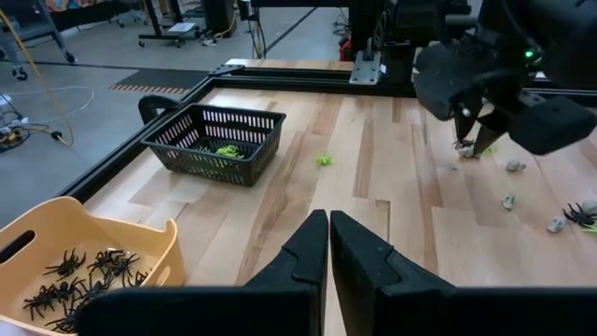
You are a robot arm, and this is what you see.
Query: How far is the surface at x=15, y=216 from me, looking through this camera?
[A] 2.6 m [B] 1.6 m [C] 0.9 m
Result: [B] 1.6 m
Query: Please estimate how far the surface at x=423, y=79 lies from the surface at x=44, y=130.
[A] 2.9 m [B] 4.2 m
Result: [A] 2.9 m
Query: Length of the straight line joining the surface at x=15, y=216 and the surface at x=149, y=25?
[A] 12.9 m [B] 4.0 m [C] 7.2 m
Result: [B] 4.0 m
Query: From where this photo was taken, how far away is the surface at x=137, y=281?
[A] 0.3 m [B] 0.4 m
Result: [A] 0.3 m
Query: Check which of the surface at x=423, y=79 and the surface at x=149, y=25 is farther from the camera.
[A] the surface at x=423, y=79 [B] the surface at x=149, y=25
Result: [B] the surface at x=149, y=25
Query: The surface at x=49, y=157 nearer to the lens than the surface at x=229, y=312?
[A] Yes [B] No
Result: [B] No
